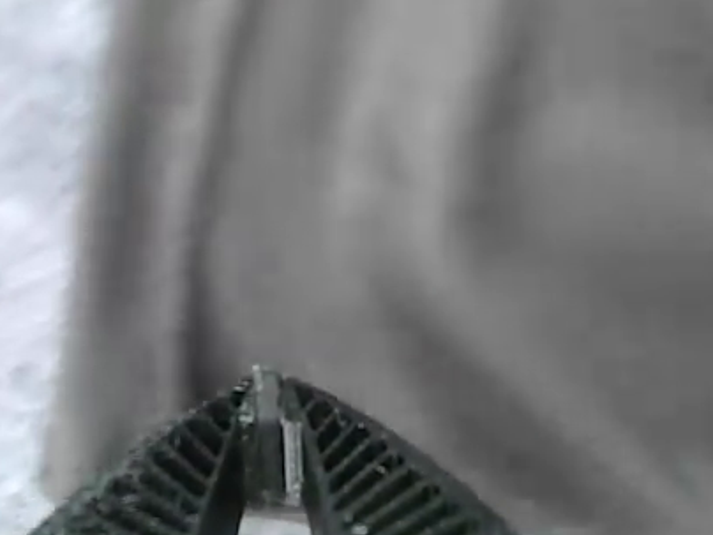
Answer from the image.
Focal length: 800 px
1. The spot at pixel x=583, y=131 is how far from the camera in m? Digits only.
0.129
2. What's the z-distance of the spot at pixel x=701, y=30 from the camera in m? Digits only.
0.126
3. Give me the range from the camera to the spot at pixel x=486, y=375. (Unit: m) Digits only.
0.132
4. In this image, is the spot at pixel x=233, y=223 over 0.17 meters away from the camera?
no
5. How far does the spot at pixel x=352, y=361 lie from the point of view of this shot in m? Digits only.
0.132
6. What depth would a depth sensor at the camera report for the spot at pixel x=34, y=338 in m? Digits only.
0.129
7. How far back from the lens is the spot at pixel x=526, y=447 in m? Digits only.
0.133
